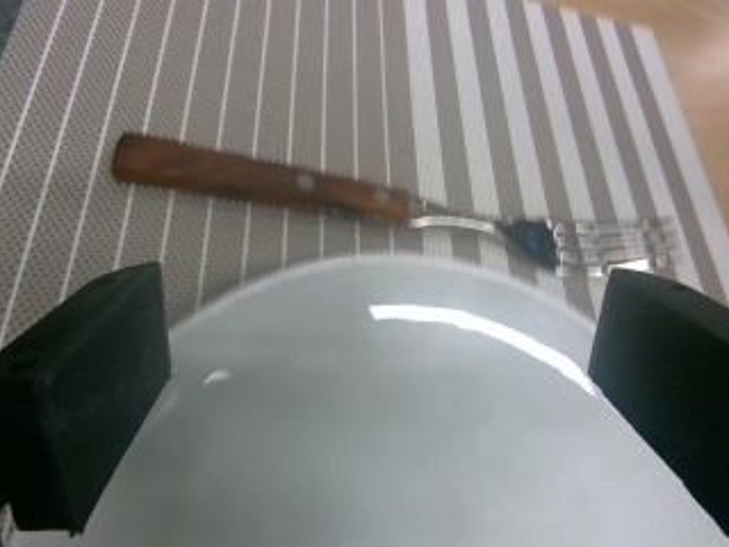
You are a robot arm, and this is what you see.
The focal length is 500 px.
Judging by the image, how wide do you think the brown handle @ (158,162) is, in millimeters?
Roughly 14 mm.

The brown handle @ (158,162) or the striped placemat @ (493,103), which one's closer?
the brown handle

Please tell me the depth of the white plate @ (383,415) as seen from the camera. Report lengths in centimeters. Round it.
It's about 15 cm away.

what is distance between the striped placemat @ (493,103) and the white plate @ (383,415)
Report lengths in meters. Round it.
0.15 m

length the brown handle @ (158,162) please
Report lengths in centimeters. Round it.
Around 10 cm long.

